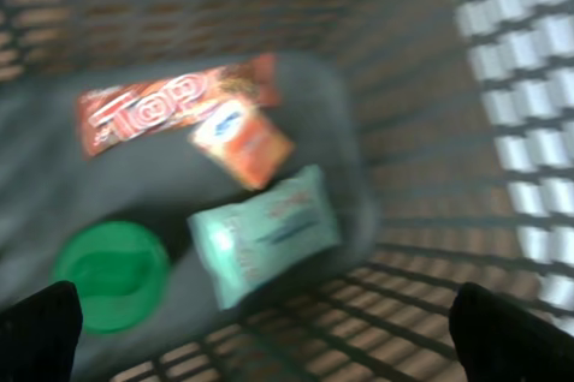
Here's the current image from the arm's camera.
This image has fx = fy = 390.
<question>Would moving the gripper right in the camera's view bring it closer to the green round lid?</question>
<answer>No.</answer>
<question>Shove the pale green pack toward the red wrapper: does it go right or left in this picture?</question>
<answer>Left.</answer>
<question>Name the side of the pale green pack where the red wrapper is, left or right.</question>
<answer>Left.</answer>
<question>Which way, leftward or rightward in the camera's view, must the green round lid be slid to knock into the orange packet seen at (241, 141)?</question>
<answer>Rightward.</answer>
